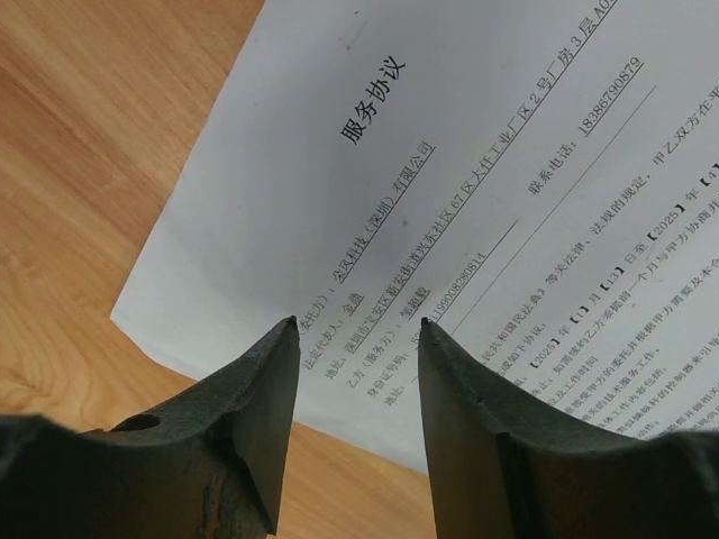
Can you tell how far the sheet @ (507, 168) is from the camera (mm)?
The depth is 142 mm.
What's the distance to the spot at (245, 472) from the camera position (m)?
It's roughly 0.076 m from the lens.
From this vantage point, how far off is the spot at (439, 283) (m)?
Roughly 0.158 m.
